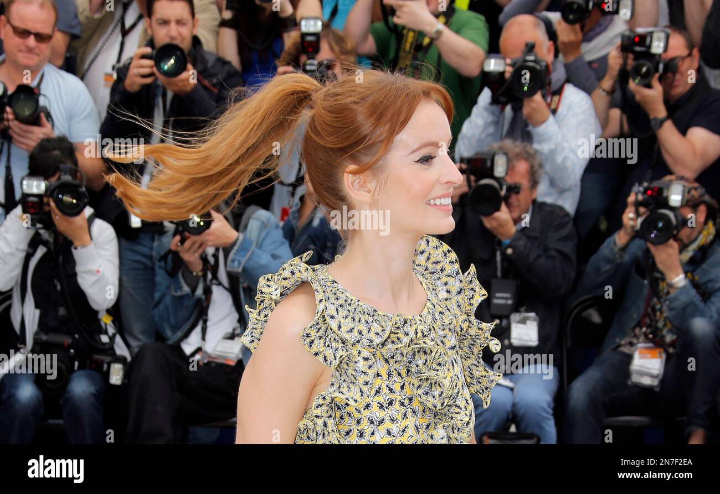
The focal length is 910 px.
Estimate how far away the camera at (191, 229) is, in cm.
397.5
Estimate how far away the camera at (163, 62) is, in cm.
434.8
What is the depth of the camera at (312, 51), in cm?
441.4
